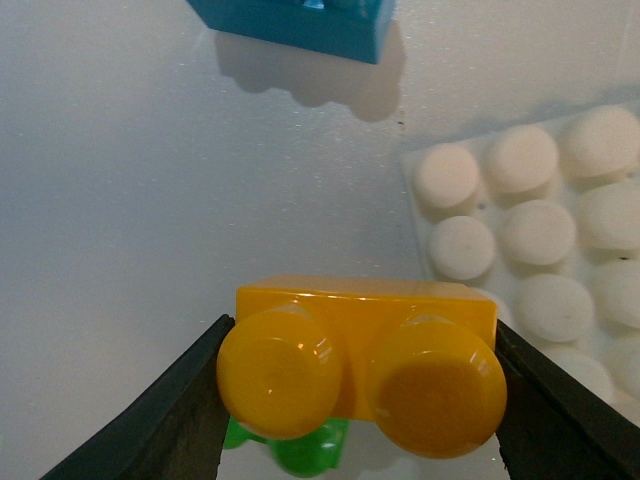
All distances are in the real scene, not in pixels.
distance the point at (131, 95) to the point at (433, 378): 219 mm
straight-line distance the point at (625, 169) to the point at (161, 213): 220 mm
foreground pick, the point at (625, 169) vs the point at (562, 419): the point at (562, 419)
the point at (312, 62) → the point at (562, 419) length: 187 mm
lens-to-point at (104, 298) distance: 220 mm
